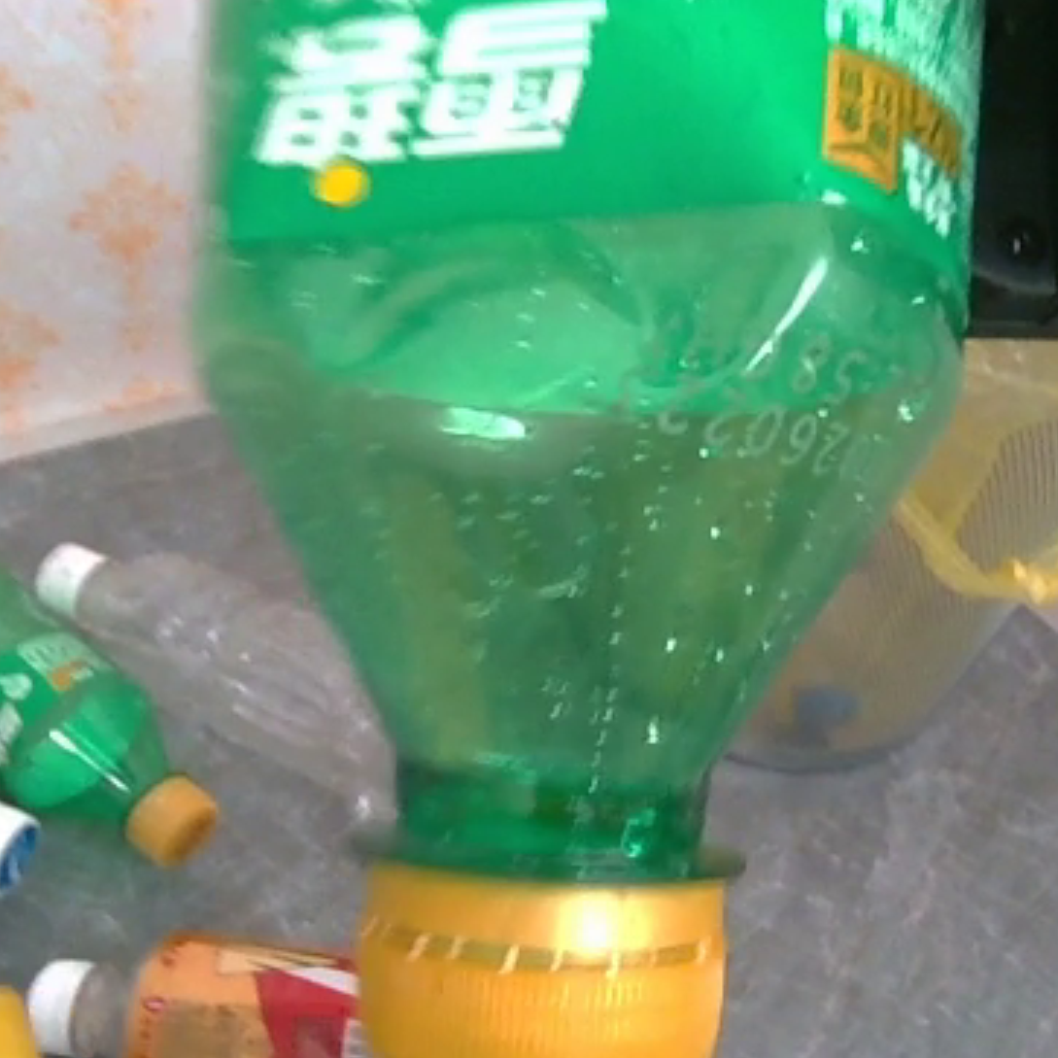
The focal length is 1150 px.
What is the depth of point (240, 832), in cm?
46.0
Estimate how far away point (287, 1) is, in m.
0.08
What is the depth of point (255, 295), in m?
0.08
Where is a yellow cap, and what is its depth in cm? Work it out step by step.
Location: (514, 998)
Opposite edges: (363, 984), (721, 1003)
Span in pixels = √((721 − 363)² + (1003 − 984)²) = 359 px
Real span ≈ 2.7 cm
Depth = focal length × real span / span in pixels = 1150 × 2.7 / 359 = 8.6 cm
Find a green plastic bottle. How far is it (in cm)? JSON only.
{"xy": [36, 706], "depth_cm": 41.3}
